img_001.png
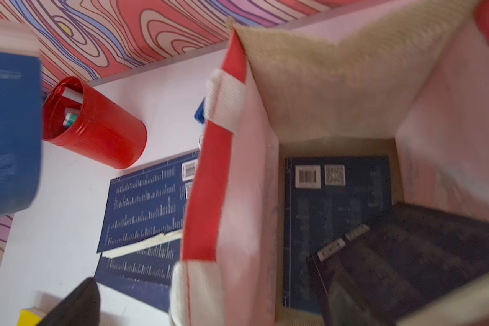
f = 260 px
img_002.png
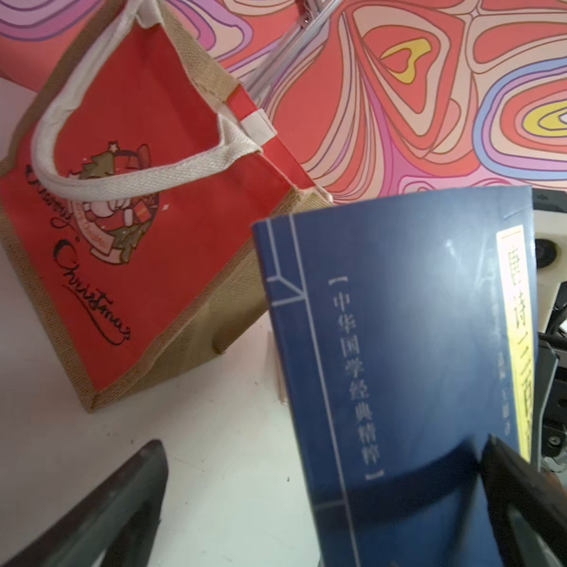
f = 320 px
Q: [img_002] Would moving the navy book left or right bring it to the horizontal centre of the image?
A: Left
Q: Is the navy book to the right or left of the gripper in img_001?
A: Right
